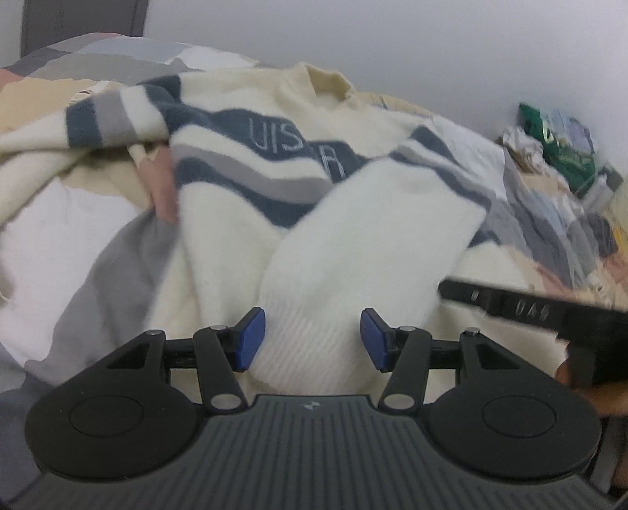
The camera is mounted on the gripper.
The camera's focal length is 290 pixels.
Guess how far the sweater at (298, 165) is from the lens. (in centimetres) Approx. 28.3 centimetres
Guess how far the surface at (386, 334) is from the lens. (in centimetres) Approx. 10.7 centimetres
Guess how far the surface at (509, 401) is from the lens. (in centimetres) Approx. 5.2 centimetres
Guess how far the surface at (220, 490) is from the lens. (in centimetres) Approx. 3.6 centimetres
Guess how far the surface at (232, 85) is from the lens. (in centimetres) Approx. 39.9 centimetres
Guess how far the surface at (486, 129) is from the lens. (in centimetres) Approx. 108.0 centimetres
